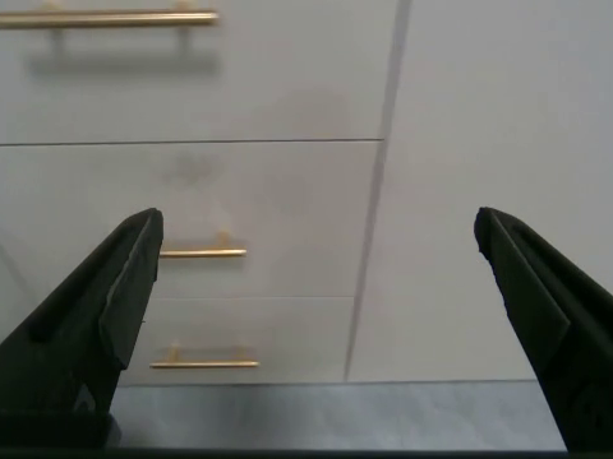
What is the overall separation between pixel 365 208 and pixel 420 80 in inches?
5.55

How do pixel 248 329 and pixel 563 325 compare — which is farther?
pixel 248 329

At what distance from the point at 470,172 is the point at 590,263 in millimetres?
244

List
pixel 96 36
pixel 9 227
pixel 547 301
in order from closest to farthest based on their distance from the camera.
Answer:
pixel 547 301 < pixel 96 36 < pixel 9 227

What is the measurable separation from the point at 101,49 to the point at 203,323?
385mm

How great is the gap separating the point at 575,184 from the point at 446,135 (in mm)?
157

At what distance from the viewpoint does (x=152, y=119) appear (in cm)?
33.9

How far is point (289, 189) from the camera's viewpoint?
40.3cm

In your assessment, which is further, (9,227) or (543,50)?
(9,227)

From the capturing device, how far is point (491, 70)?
32.3 centimetres

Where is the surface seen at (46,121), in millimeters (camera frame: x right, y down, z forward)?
(-217, -90, 334)

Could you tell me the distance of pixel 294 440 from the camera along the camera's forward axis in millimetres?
679

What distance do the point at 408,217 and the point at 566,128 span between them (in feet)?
0.524

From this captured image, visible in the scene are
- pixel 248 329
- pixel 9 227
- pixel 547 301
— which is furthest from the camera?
pixel 248 329

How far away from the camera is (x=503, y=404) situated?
0.707 m

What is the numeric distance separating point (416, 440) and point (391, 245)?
393 mm

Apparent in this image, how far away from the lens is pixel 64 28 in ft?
0.893

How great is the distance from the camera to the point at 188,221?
1.404 feet

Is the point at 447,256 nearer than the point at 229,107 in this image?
No

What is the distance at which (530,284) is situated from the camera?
0.326 feet

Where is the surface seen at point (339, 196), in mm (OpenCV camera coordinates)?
(32, -33, 413)

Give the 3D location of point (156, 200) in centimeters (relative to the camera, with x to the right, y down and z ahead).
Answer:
(-14.9, -2.9, 40.5)

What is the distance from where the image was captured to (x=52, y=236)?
43.7 cm
